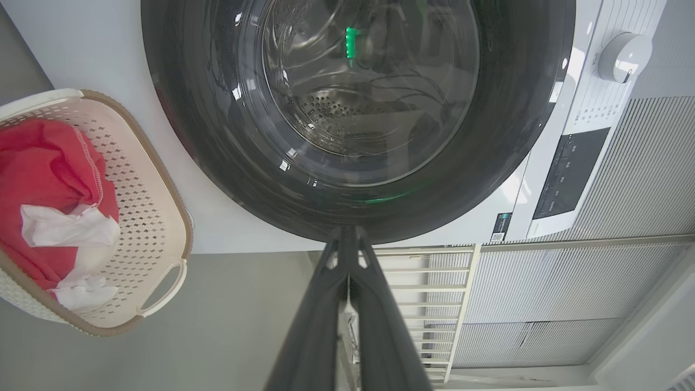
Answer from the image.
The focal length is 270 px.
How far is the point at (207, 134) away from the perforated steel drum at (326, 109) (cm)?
16.6 cm

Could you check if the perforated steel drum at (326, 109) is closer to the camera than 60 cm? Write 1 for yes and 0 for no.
1

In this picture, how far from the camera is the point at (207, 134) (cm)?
34.6 cm

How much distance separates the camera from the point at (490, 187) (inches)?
14.0 in

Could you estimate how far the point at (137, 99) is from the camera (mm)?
363 mm

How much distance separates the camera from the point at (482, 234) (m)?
0.459 m

